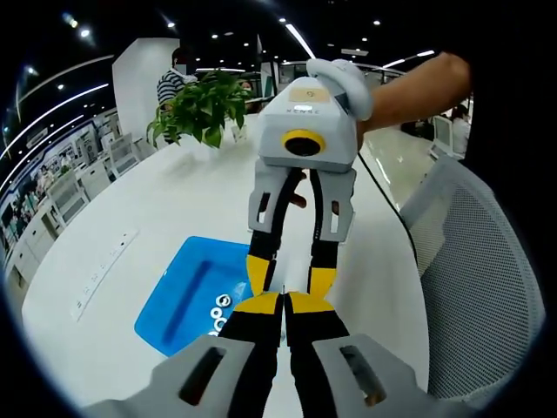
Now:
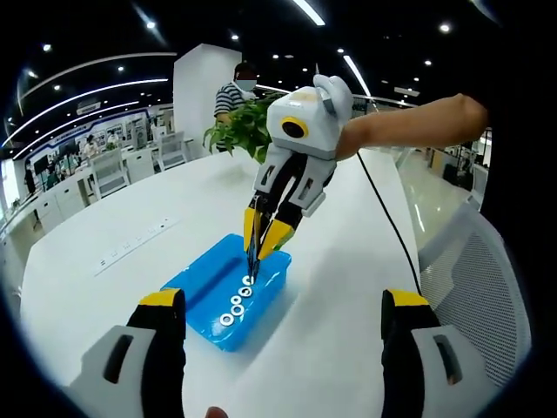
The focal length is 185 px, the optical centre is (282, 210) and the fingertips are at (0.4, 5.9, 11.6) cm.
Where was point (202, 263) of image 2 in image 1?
[168, 279]
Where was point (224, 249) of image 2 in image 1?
[189, 255]
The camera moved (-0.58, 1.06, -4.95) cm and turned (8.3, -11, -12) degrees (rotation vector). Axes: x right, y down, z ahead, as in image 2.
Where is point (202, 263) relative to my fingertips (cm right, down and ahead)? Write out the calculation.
In image 1: (168, 279)
Lens distortion: too large to triangulate
Depth by eye: about 25.8 cm
Right of the camera: about -12.4 cm
Down from the camera: about 8.2 cm
From the fingertips = (right, down, depth) - fingertips = (-12.4, 8.2, 25.8) - (0.4, 5.9, 11.6) = (-12.8, 2.3, 14.2) cm
Would closing now pinch that exact spot? no
